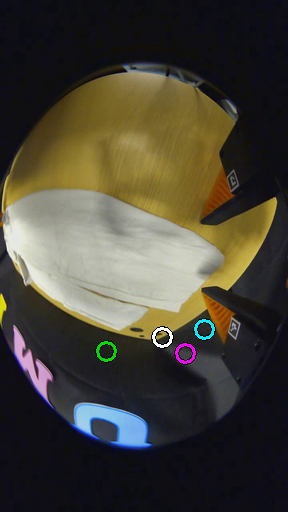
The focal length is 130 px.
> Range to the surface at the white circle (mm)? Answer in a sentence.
That's 499 mm.
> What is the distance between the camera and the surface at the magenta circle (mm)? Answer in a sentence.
It's 419 mm away.
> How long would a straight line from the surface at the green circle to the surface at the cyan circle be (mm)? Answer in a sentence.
It's about 490 mm.
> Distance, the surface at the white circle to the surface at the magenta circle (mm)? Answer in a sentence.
They're about 148 mm apart.
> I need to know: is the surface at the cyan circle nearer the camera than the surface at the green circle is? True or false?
false
